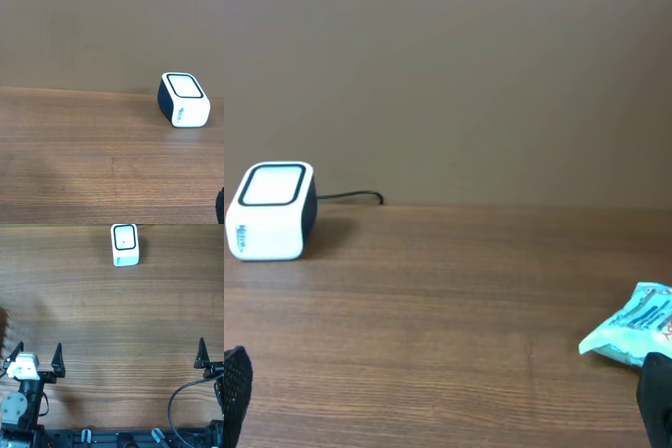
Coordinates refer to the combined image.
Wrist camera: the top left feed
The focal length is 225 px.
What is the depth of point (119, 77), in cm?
61.7
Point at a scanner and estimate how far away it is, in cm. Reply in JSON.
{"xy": [184, 99], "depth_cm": 48.4}
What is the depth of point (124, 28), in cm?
55.0
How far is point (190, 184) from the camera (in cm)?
35.2
